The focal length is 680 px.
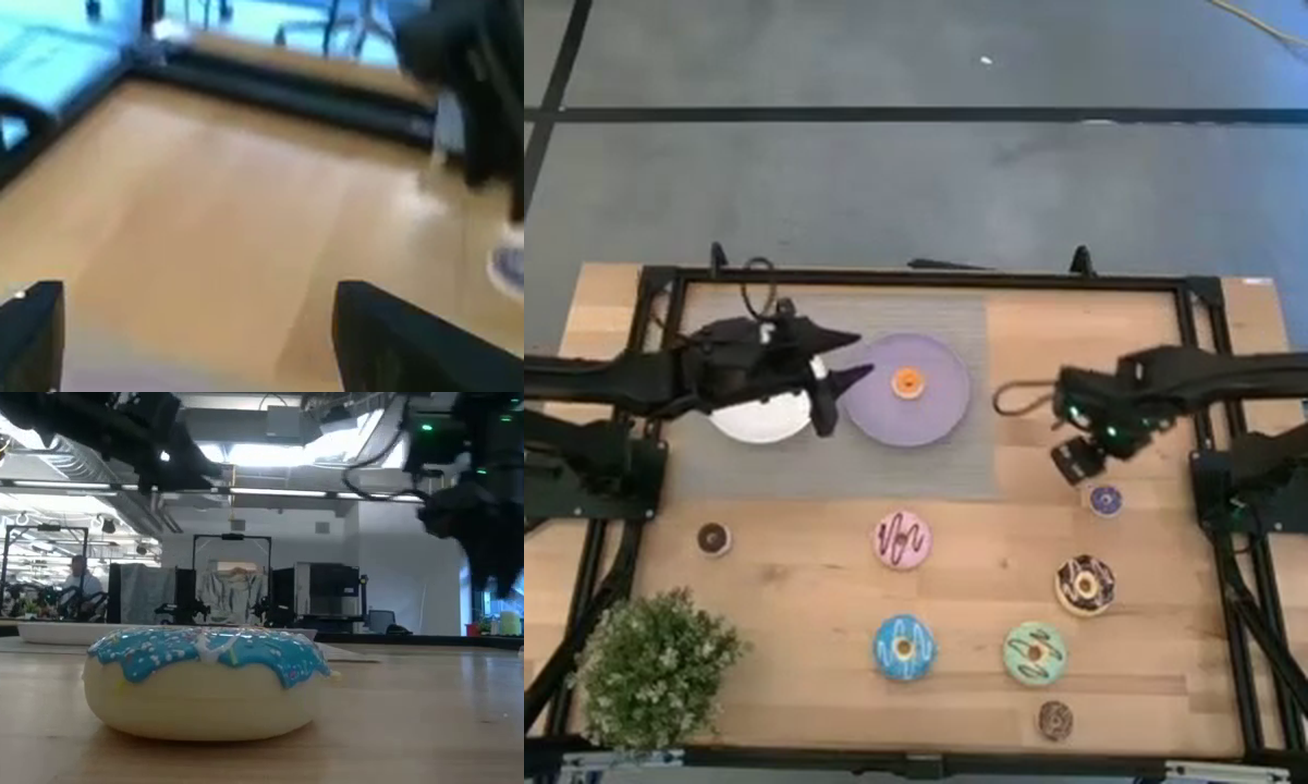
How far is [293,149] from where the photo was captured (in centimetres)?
62.9

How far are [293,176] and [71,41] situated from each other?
266.2cm

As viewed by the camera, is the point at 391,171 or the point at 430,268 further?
the point at 391,171

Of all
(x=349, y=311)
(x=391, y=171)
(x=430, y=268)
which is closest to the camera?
(x=349, y=311)

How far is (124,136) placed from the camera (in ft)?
1.985

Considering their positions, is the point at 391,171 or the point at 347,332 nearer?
the point at 347,332

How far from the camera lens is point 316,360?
0.418 meters

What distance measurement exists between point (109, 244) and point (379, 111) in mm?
321

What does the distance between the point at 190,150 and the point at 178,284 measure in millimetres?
176

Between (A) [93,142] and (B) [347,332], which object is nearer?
(B) [347,332]

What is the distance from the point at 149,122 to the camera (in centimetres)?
63.4

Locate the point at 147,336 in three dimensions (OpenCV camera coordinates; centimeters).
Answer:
(-7.1, 8.6, 41.0)

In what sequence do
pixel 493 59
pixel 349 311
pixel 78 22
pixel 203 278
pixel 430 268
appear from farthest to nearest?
pixel 78 22 > pixel 430 268 > pixel 203 278 > pixel 493 59 > pixel 349 311

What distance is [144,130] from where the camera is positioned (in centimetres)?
62.1

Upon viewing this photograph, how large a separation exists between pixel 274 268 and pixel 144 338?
11.6 centimetres

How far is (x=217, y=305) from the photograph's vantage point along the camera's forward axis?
44.4cm

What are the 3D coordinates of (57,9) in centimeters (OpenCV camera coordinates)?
(-100.1, -91.7, 319.4)

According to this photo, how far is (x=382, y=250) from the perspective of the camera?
1.708ft

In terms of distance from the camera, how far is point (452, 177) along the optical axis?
0.624 meters

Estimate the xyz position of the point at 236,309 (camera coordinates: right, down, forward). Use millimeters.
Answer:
(-18, 74, 443)

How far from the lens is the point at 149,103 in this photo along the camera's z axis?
26.25 inches

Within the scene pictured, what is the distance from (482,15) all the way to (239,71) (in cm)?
37.6

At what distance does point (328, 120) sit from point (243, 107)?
3.35 inches
